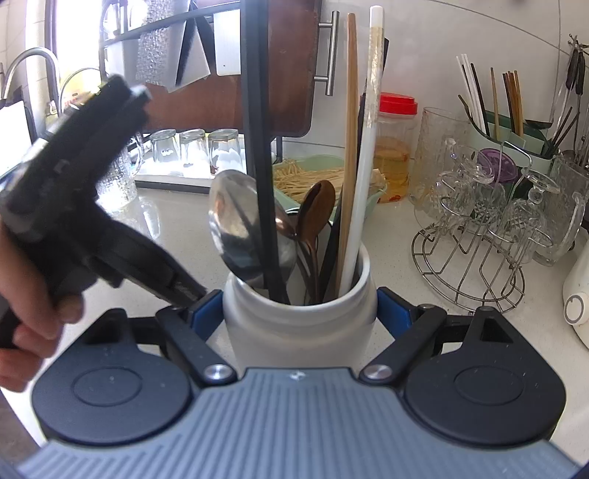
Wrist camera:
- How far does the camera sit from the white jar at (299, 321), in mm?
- About 93 millimeters.
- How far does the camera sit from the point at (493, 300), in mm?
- About 235 millimeters.
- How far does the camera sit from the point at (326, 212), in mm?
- About 117 millimeters.
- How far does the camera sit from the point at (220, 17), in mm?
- About 264 millimeters.
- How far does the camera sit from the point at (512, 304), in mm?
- About 227 millimeters.
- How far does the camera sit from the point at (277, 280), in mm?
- About 99 millimeters.
